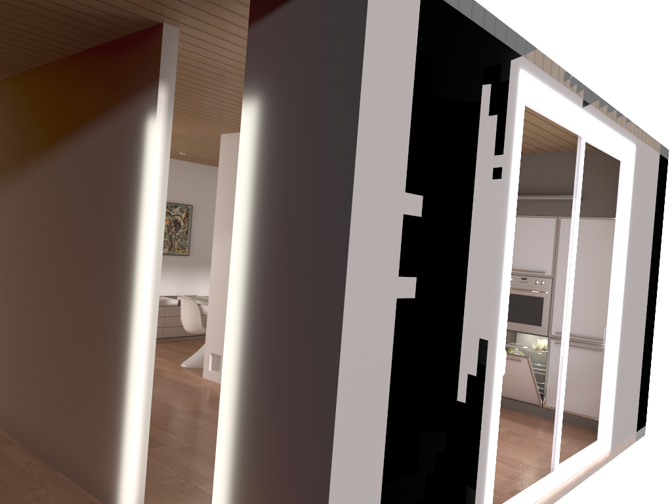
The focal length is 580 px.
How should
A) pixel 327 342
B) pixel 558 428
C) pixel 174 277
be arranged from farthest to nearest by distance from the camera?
pixel 174 277
pixel 558 428
pixel 327 342

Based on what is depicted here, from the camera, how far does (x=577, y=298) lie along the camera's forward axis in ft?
18.8

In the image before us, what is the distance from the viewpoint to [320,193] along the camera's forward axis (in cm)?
232

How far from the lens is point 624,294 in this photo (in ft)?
16.5

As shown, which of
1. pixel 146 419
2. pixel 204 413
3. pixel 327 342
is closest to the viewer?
pixel 327 342

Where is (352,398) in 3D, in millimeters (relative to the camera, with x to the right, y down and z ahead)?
(63, 575, 2283)

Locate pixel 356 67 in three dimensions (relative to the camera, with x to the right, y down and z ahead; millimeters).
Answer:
(79, -705, 2220)

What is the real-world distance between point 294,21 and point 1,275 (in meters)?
3.36

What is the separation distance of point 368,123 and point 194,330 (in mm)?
5141

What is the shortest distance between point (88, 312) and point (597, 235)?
180 inches

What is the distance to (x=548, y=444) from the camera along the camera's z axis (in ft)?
16.5

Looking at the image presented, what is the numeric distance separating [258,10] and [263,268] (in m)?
1.16

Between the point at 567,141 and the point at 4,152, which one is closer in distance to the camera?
the point at 4,152

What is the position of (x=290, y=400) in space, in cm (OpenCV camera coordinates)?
(-19, 61, 238)

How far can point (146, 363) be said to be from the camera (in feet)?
10.5

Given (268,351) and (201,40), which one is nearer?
(268,351)

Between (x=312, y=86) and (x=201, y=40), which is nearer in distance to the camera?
(x=312, y=86)

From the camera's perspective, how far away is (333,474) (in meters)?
2.23

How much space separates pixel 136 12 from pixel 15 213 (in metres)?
2.15

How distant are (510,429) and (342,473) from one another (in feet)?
11.8

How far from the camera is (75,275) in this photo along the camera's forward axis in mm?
3683

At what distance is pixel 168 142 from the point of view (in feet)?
10.5

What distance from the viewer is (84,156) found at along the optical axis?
367 centimetres
